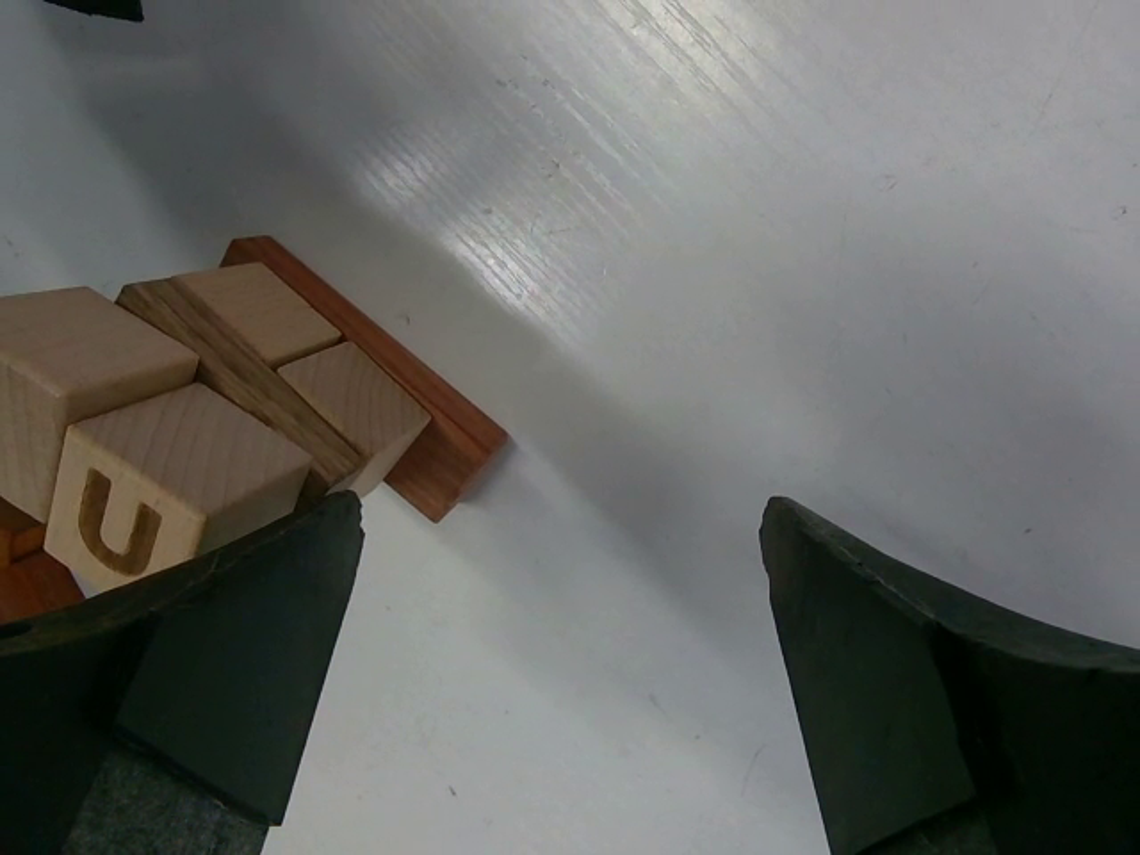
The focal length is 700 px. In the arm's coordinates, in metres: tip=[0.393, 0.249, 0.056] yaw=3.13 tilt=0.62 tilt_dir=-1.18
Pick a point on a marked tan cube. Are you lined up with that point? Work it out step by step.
Marked tan cube: pixel (168, 476)
Going straight down, the gripper lands at: (609, 446)
Offset right in the image ≈ -0.056 m
Offset up in the image ≈ 0.018 m (measured parallel to the ground, though from here the point appears below the landing spot)
Image right, in the arm's axes = (cos(yaw), sin(yaw)) = (cos(3.13), sin(3.13)) = (-1.000, 0.012)
Image up, in the arm's axes = (-sin(yaw), cos(yaw)) = (-0.012, -1.000)
Move = offset right × image right + offset up × image up = -0.056 × (-1.000, 0.012) + 0.018 × (-0.012, -1.000) = (0.056, -0.019) m
New position = tip + move = (0.393, 0.249) + (0.056, -0.019) = (0.449, 0.230) m
Length of the move = √(0.056² + (-0.019)²) = 0.059 m
Lined up (within 0.02 m)? 0.059 ≥ 0.02, so no
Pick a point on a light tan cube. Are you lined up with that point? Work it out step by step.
Light tan cube: pixel (342, 383)
Going straight down, the gripper lands at: (609, 446)
Offset right in the image ≈ -0.057 m
Offset up in the image ≈ 0.021 m
Image right, in the arm's axes = (cos(yaw), sin(yaw)) = (cos(3.13), sin(3.13)) = (-1.000, 0.012)
Image up, in the arm's axes = (-sin(yaw), cos(yaw)) = (-0.012, -1.000)
Move = offset right × image right + offset up × image up = -0.057 × (-1.000, 0.012) + 0.021 × (-0.012, -1.000) = (0.057, -0.022) m
New position = tip + move = (0.393, 0.249) + (0.057, -0.022) = (0.450, 0.227) m
Length of the move = √(0.057² + (-0.022)²) = 0.061 m
Lined up (within 0.02 m)? 0.061 ≥ 0.02, so no
